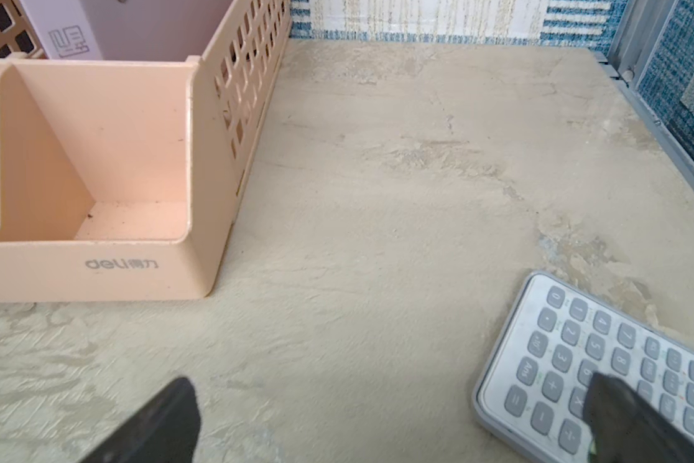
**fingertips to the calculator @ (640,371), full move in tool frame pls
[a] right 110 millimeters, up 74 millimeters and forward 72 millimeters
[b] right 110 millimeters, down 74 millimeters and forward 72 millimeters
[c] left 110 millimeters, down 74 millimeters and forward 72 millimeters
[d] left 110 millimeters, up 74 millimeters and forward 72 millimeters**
b

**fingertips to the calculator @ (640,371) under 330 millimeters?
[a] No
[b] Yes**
b

